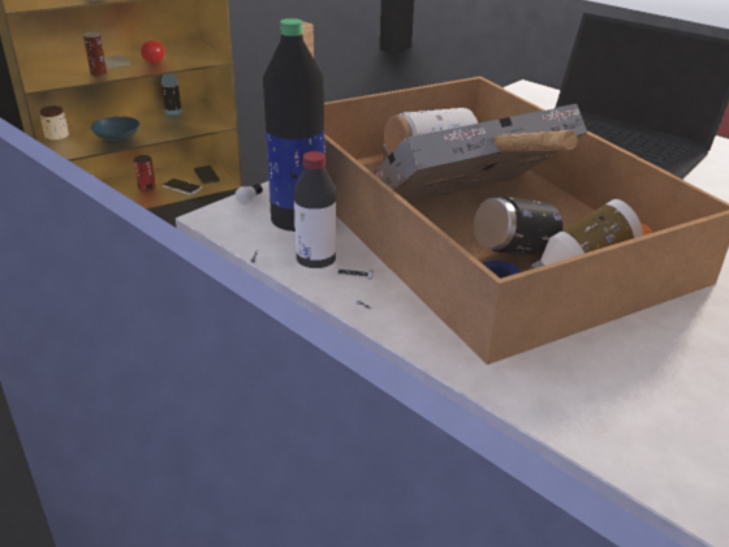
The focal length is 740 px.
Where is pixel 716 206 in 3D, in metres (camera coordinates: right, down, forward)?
(0.484, -0.092, 1.024)

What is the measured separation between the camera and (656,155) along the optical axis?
1406mm

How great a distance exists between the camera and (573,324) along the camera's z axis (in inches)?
37.30

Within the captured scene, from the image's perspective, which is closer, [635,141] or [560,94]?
[635,141]

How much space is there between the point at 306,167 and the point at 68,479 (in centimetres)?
54.8

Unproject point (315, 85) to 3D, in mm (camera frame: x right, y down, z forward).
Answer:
(-69, -267, 1052)

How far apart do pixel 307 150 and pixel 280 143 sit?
41 mm

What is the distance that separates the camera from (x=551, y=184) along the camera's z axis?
1.32m

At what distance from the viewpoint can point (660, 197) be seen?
1107 mm

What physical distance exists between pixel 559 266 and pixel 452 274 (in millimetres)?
130

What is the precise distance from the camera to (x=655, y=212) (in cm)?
112.3

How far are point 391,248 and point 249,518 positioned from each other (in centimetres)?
52.7

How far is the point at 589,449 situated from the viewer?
79.0cm

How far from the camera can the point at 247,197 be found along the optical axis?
1221mm

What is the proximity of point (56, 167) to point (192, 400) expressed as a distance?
22.9 centimetres

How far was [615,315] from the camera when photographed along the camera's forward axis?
98.2cm

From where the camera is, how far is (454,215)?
1213mm

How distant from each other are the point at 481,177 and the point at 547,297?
1.268ft

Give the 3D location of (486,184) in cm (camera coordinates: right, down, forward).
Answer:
(21.3, -15.6, 130.1)
